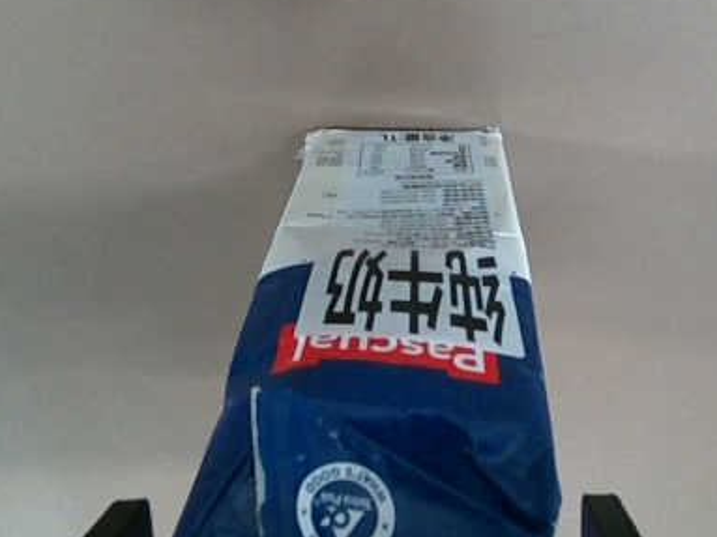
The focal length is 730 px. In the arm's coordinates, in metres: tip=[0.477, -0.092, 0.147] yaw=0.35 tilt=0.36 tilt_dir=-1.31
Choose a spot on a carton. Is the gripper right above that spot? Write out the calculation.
Carton: at (395, 391)
Where the gripper would land: (397, 223)
Error right in the image ≈ 0.007 m
Error up in the image ≈ 0.037 m (measured in the arm's xy plane; from this camera angle, the point appears below the landing spot)
Image right, in the arm's axes = (cos(yaw), sin(yaw)) = (cos(0.35), sin(0.35)) = (0.939, 0.343)
Image up, in the arm's axes = (-sin(yaw), cos(yaw)) = (-0.343, 0.939)
Move = error right · image right + error up · image up = 0.007 · (0.939, 0.343) + 0.037 · (-0.343, 0.939) = (-0.006, 0.037) m
Goal = tip + move = (0.477, -0.092) + (-0.006, 0.037) = (0.471, -0.055) m
Length of the move = √((-0.006)² + 0.037²) = 0.037 m
Lined up (within 0.02 m)? 0.037 ≥ 0.02, so no
